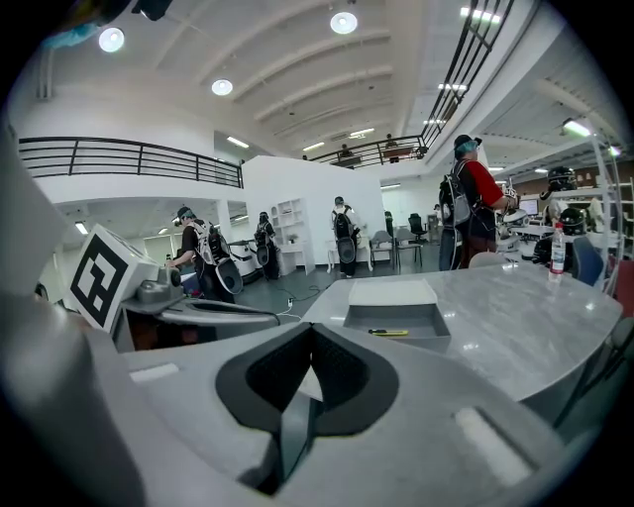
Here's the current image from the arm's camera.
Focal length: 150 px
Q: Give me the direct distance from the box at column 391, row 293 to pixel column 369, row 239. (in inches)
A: roughly 119.7in
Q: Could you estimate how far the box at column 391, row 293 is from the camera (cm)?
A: It's roughly 41.1cm from the lens.
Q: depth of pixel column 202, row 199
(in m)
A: Estimated at 3.276m.
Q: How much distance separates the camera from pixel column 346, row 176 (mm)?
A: Estimated at 3213mm.
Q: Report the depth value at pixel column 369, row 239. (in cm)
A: I'd estimate 325.5cm.
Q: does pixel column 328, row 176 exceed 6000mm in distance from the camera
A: No
